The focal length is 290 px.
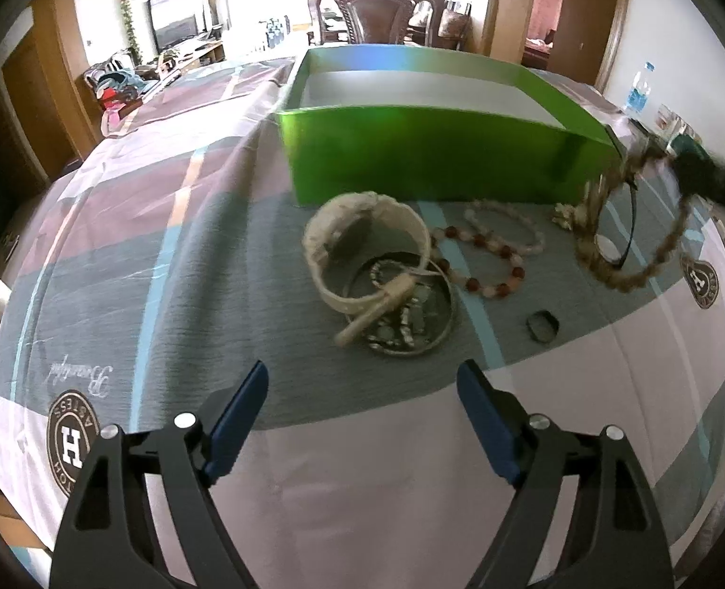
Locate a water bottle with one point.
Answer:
[640,92]

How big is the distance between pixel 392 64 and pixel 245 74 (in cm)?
30.7

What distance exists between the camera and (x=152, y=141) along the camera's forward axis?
27.0 cm

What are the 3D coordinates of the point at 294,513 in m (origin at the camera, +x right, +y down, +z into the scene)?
(-0.030, 0.098, 0.100)

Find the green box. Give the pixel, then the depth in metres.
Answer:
(432,151), 0.158 metres

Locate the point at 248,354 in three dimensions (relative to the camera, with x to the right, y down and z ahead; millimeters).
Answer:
(-58, 31, 138)

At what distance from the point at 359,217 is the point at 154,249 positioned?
0.510 feet

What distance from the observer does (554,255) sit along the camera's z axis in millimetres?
175

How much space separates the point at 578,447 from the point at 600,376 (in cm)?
10.6

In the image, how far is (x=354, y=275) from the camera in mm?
162

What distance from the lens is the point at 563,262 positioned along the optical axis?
0.562ft

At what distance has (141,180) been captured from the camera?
22.4 centimetres

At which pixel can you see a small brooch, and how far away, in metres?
(562, 215), 0.183 metres

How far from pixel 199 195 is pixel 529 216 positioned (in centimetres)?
26.5

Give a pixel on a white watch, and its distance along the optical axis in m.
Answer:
(361, 251), 0.170 m

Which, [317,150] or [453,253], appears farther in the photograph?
[453,253]

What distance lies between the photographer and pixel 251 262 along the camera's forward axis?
0.544 feet

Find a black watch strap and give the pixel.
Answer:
[634,209]

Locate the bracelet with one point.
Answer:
[631,251]

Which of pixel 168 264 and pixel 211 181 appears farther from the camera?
pixel 211 181

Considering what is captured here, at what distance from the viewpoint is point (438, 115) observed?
0.136 meters

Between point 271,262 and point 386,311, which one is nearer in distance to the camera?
point 386,311

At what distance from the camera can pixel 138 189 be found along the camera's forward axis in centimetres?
21.6
